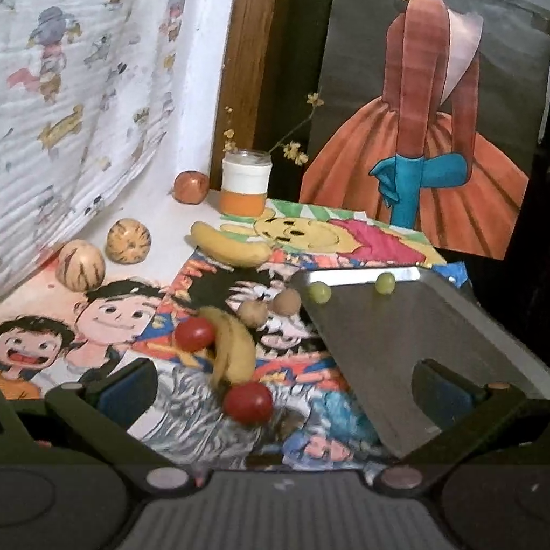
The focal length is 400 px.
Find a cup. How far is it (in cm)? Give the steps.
Pixel: (246, 169)
Opposite edges: (241, 216), (248, 150)
Size in pixels = √((248 − 241)² + (216 − 150)²) = 66 px
Real size ≈ 11.2 cm
Depth = focal length × real size / size in pixels = 400 × 11.2 / 66 = 67.9 cm
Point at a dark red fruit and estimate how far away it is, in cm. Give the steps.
Pixel: (249, 405)
Opposite edges: (222, 403), (272, 403)
Size in pixels = 272 − 222 = 50 px
Real size ≈ 3.2 cm
Depth = focal length × real size / size in pixels = 400 × 3.2 / 50 = 25.6 cm
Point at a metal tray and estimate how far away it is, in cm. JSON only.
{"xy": [377, 338], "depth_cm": 37.7}
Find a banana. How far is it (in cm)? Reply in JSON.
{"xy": [240, 255], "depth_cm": 46.8}
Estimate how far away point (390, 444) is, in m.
0.235
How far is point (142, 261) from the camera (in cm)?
45.7
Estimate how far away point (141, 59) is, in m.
0.443
